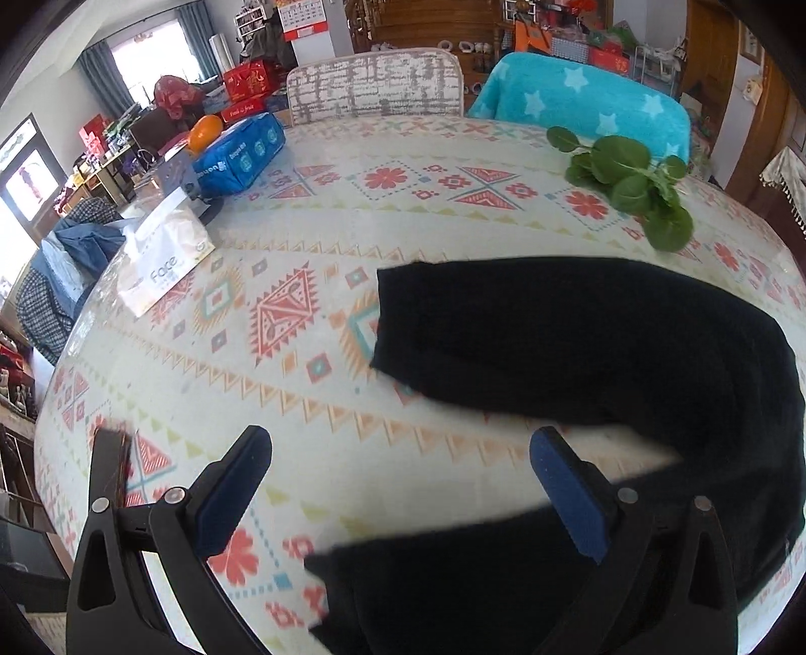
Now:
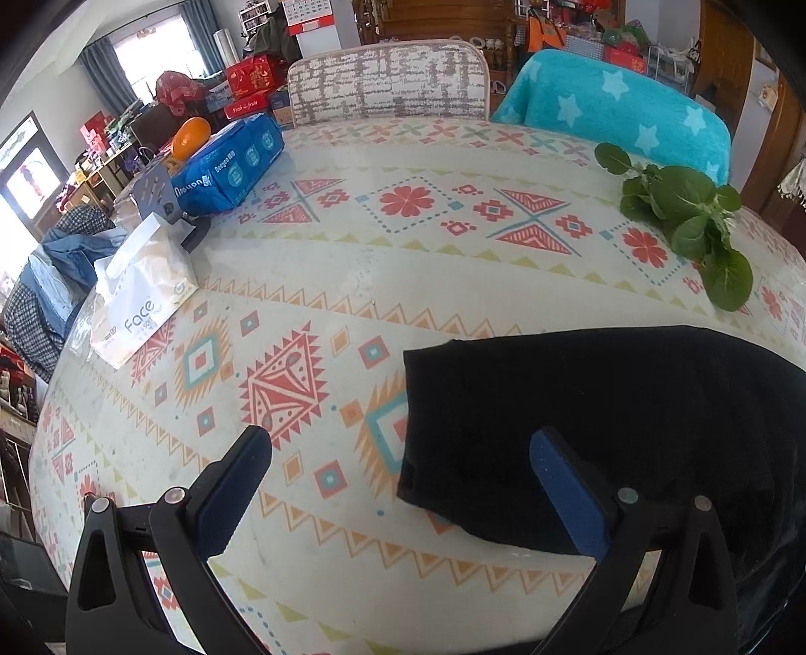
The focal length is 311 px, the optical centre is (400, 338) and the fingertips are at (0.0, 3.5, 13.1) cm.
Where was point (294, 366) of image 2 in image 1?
[295, 292]
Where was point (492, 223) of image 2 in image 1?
[452, 191]
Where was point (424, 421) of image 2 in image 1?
[392, 317]
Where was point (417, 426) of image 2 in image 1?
[386, 321]
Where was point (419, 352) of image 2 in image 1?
[389, 271]
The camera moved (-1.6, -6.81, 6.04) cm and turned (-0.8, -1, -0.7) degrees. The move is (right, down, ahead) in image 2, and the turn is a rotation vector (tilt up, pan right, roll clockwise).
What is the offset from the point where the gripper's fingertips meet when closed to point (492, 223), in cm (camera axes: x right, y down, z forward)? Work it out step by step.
In image 1: (452, 191)
Lens distortion: too large to triangulate
Depth by eye ≈ 25.7 cm
Right of the camera ≈ 8.2 cm
Down from the camera ≈ -10.3 cm
Offset = (right, down, depth) − fingertips = (8.2, -10.3, 25.7) − (0.0, 3.5, 13.1) = (8.2, -13.8, 12.6) cm
Between the fingers? no
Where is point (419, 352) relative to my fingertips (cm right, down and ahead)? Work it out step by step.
In image 1: (389, 271)
Lens distortion: small
With the camera's turn undone = (389, 271) rotated by (0.8, 1, 0.7) degrees = (395, 266)
Shift in y = 266 − 352 = -86 px
Pixels from centre = 266 − 338 = -72 px
Depth = (focal length × move down − pixels from centre × move ahead) / shift = (311 × (-6.81) − (-72) × 6.04) / (-86) = (-2117.91 − (-434.88)) / (-86) = -1683.03 / (-86) = 19.6 cm
Right of the camera = (x − centre x) × depth / focal length = (419 − 400) × 19.6 / 311 = 1.2 cm
Down from the camera = (y − centre y) × depth / focal length = (352 − 338) × 19.6 / 311 = 0.9 cm
Offset = (right, down, depth) − fingertips = (1.2, 0.9, 19.6) − (0.0, 3.5, 13.1) = (1.2, -2.6, 6.5) cm
Between the fingers? no
